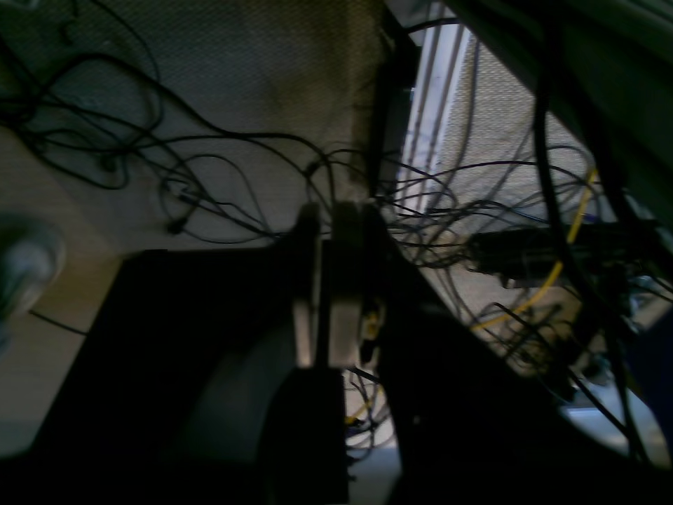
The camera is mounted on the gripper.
From the lens, pixel (x=400, y=168) is about sixty-five centimetres away.
The range from the camera to pixel (x=71, y=230) is seventy-eight centimetres.
Pixel (x=349, y=162) has a depth from the camera of sixty-seven centimetres.
Comparing pixel (x=130, y=250) and pixel (x=323, y=27), the smaller distance from the camera belongs to pixel (x=323, y=27).
From where the picture was taken, pixel (x=2, y=154) is about sixty-six centimetres away.
